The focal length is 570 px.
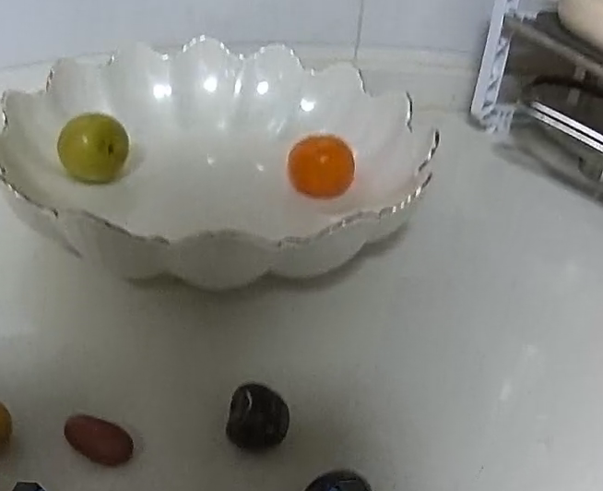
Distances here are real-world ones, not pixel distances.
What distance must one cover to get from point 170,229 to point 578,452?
0.267 metres

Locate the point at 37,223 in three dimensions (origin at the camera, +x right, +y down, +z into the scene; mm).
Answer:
(-138, -15, 277)

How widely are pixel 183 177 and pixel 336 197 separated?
109 mm

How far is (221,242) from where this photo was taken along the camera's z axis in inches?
9.45

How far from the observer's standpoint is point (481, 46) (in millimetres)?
567

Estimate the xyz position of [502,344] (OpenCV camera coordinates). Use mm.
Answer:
(118, 53, 312)

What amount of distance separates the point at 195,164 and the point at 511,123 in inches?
13.39

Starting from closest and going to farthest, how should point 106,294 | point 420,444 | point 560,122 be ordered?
1. point 420,444
2. point 106,294
3. point 560,122

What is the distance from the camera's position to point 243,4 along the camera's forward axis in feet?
1.520

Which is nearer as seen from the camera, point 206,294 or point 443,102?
point 206,294

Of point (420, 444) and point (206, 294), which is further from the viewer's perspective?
point (206, 294)

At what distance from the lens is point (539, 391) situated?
287 mm

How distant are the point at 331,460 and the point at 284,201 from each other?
0.192 metres

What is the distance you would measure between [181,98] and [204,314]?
0.725ft

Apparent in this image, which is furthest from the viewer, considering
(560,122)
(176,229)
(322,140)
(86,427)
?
(560,122)

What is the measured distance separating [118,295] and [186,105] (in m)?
0.204

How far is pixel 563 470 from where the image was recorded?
0.247 metres

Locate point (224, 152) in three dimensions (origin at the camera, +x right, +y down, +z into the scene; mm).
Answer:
(-57, -71, 430)

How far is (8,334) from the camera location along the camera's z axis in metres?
0.268

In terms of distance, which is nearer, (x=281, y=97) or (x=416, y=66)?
(x=281, y=97)

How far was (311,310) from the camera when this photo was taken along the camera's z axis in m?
0.312

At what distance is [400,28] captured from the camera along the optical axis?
0.527 m

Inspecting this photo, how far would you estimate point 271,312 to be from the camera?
30.6cm
